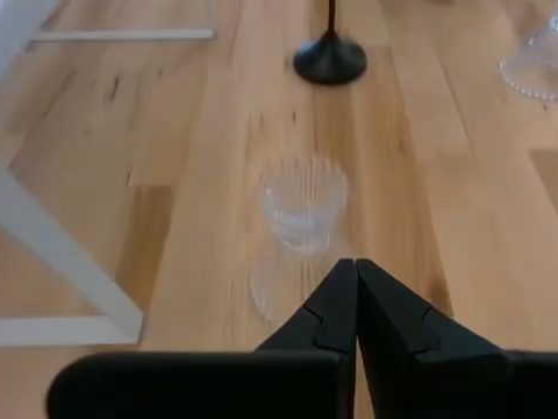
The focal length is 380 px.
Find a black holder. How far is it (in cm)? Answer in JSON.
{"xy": [328, 63], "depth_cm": 34.7}
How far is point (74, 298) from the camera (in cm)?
22.8
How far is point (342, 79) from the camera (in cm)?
34.8
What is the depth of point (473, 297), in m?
0.23
